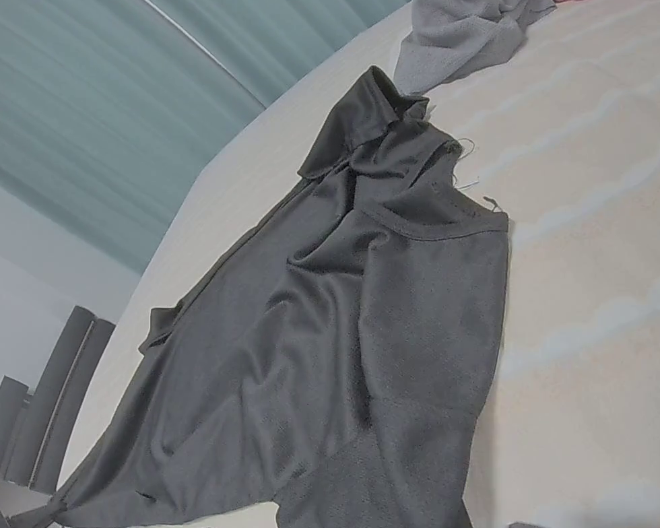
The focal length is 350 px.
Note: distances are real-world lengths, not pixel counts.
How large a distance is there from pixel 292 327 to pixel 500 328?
0.16 meters

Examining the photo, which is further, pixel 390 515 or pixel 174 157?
pixel 174 157

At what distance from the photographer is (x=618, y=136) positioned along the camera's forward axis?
7.42 inches

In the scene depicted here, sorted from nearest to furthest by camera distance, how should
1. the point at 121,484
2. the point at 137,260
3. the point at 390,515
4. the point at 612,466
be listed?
the point at 612,466
the point at 390,515
the point at 121,484
the point at 137,260

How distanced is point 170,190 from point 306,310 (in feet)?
6.79

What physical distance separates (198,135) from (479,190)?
6.139 feet

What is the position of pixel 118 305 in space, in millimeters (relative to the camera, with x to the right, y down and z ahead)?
(-1541, 230, 2340)

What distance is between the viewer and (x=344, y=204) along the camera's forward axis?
0.34 m

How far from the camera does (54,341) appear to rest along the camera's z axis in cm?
205.6

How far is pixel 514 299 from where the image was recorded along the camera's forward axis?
0.563ft

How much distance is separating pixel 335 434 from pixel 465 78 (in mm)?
394

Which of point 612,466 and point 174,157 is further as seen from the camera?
point 174,157

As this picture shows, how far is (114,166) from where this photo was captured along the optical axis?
1934 millimetres

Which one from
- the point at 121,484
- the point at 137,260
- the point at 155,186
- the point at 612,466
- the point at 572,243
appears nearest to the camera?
the point at 612,466

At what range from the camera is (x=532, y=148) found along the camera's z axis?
0.772 ft

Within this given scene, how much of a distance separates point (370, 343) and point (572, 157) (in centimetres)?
18.2

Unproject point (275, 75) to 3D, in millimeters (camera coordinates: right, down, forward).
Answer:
(-252, -882, 1591)

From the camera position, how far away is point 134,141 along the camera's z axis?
6.008ft

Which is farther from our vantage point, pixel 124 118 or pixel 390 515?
pixel 124 118

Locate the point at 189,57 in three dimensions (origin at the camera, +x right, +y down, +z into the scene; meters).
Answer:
(-0.644, -0.983, 1.531)

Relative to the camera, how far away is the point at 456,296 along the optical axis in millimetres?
192

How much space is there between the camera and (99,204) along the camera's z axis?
6.955 feet

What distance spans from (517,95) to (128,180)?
2225mm
